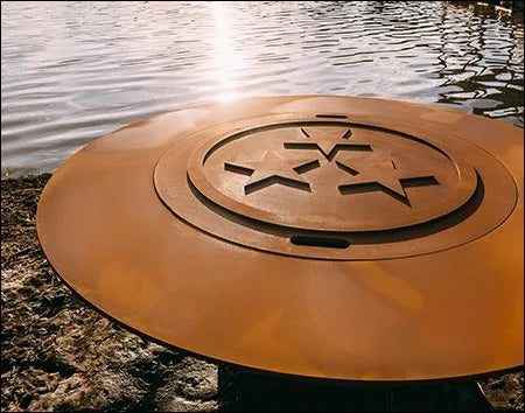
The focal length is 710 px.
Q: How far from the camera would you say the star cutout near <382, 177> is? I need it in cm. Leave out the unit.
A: 135
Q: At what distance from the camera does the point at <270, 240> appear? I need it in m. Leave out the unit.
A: 1.16
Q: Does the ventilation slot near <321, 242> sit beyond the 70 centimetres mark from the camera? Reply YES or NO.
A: YES
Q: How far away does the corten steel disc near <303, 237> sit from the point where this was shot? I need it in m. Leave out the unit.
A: 1.18
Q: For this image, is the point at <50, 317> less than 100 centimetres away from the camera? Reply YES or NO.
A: NO
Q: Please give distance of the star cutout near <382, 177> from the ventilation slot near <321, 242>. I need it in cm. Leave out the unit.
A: 24
